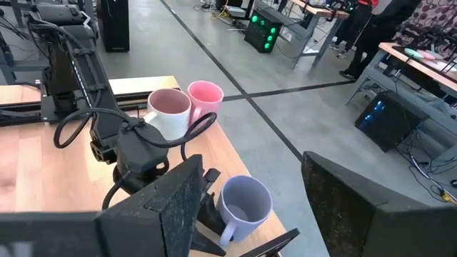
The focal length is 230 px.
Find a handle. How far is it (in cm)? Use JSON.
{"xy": [227, 234], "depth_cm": 35.9}
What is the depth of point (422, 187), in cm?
234.1
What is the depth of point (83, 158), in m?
0.63
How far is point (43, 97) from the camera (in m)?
0.70
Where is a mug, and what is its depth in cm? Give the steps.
Pixel: (167, 116)
Opposite edges: (147, 108), (189, 119)
Span in the image = sqrt((189 - 147)^2 + (119 - 108)^2) = 43 px
True span: about 9.6 cm
Distance = focal length * true span / span in the image = 230 * 9.6 / 43 = 51.3 cm
